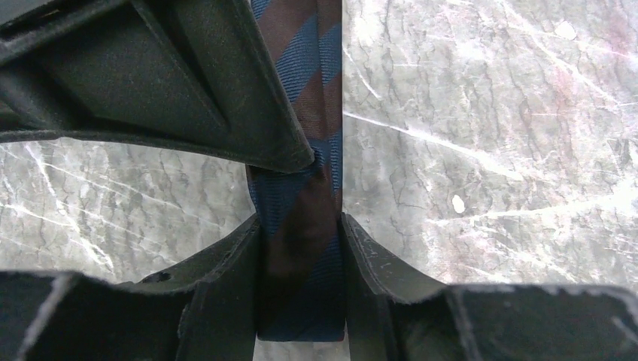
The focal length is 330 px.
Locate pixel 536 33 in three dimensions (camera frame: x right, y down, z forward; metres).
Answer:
(0.112, -0.076, 0.164)

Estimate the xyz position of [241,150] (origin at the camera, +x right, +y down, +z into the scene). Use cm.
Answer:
(-2.7, -1.1, 11.5)

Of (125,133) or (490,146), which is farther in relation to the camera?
(490,146)

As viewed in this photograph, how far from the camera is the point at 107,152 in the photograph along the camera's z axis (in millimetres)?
165

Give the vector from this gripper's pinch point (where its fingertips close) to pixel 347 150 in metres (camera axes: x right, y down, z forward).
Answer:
(0.021, -0.033, 0.010)

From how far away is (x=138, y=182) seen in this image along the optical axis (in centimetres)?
16.2

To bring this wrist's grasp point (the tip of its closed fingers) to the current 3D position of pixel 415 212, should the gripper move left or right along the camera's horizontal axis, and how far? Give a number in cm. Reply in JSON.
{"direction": "right", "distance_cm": 5.2}

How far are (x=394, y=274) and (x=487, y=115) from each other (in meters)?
0.116

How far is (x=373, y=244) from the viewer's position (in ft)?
0.340

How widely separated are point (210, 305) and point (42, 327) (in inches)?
1.60

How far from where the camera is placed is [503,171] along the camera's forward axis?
0.155 meters

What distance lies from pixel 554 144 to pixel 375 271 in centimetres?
13.1

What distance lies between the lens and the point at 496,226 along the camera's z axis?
0.151 m

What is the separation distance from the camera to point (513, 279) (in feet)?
0.483

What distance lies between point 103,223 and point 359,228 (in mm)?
128

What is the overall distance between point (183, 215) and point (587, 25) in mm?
225

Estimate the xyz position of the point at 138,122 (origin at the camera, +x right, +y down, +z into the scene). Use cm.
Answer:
(-5.5, -1.8, 9.9)

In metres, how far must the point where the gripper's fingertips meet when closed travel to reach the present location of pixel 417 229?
0.053

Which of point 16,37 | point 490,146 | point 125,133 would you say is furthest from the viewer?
point 490,146

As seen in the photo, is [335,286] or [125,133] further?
[335,286]

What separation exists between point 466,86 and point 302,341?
0.144 meters

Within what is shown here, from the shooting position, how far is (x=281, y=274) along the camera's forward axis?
133mm

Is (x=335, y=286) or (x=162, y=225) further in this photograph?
(x=162, y=225)

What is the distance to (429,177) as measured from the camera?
0.511 ft

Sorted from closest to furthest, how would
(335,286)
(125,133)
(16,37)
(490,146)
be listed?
(16,37), (125,133), (335,286), (490,146)

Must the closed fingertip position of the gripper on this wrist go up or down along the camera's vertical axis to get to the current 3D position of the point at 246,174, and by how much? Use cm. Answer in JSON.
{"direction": "up", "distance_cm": 2.1}

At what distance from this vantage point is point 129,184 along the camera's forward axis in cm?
16.2
